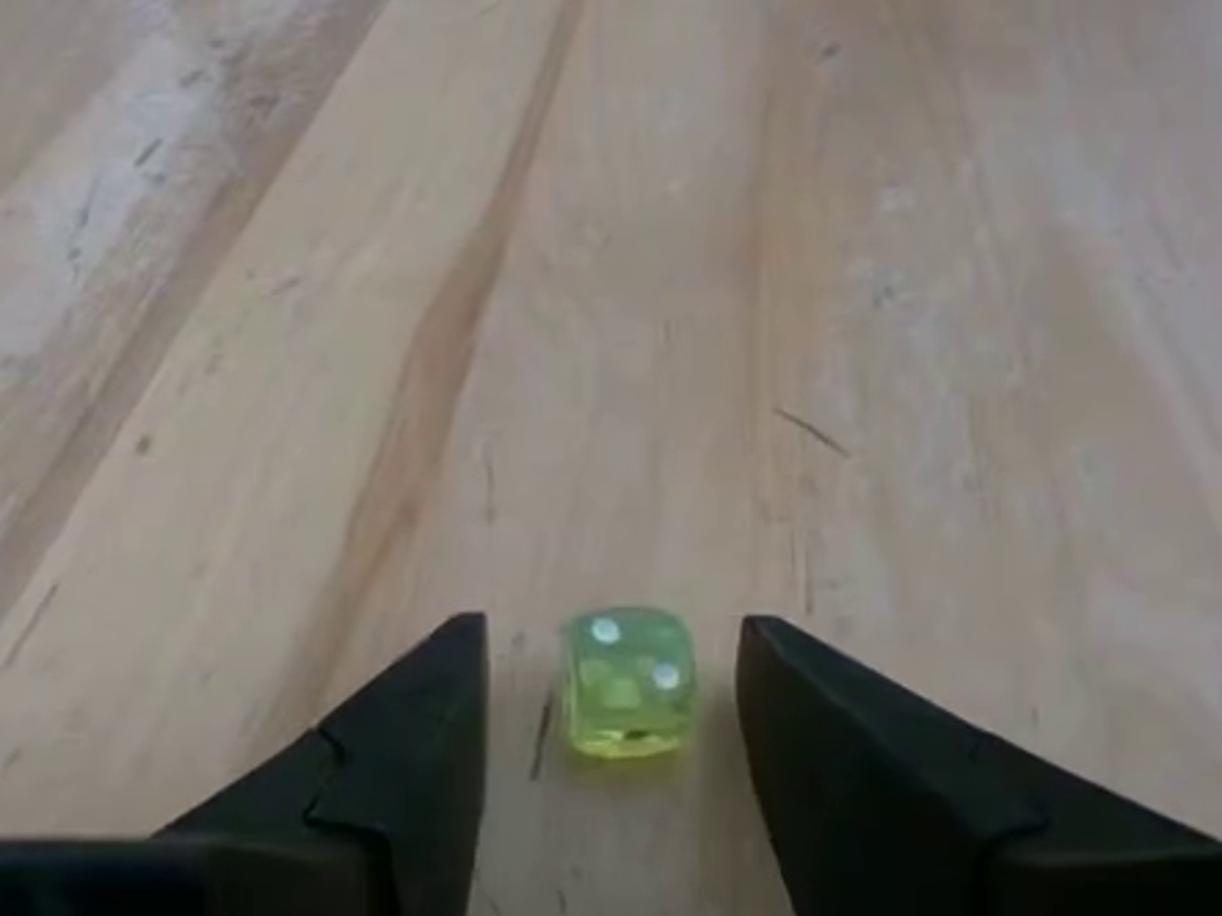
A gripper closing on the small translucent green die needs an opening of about 1.5cm.
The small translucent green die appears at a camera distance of 10.1cm.
